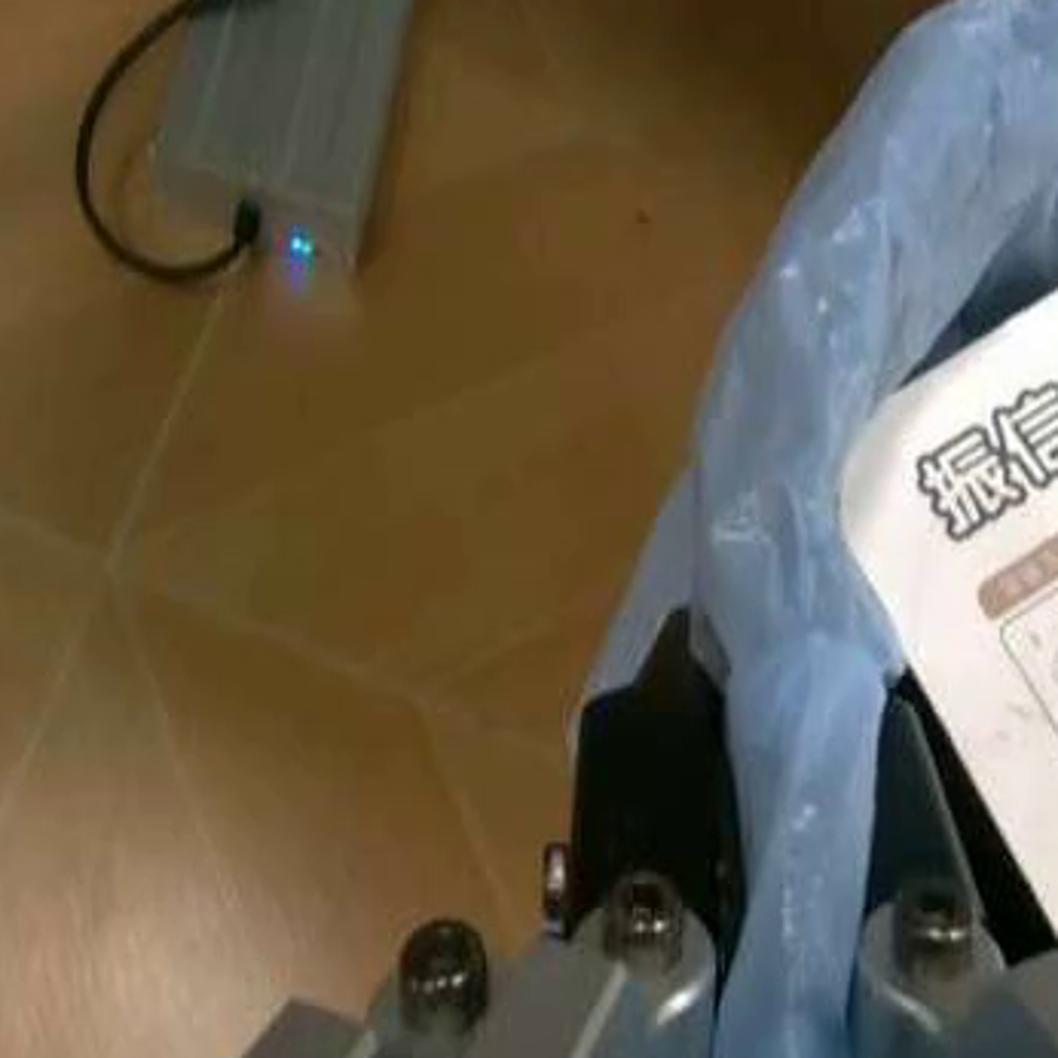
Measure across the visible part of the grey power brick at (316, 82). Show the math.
Actual size ≈ 13.8 cm
Edge pixels: (185, 51), (393, 100)
Size in pixels = √((393 − 185)² + (100 − 51)²) = 214 px
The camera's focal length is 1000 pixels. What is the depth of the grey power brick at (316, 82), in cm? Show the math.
Distance from the camera = focal length × actual size ÷ size in pixels = 1000 × 13.8 ÷ 214 = 64.5 cm
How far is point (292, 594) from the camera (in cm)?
62.9
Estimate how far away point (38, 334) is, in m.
0.629
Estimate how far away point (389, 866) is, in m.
0.599
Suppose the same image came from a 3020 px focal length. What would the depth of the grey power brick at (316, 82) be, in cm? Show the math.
Distance from the camera = focal length × actual size ÷ size in pixels = 3020 × 13.8 ÷ 214 = 194.7 cm
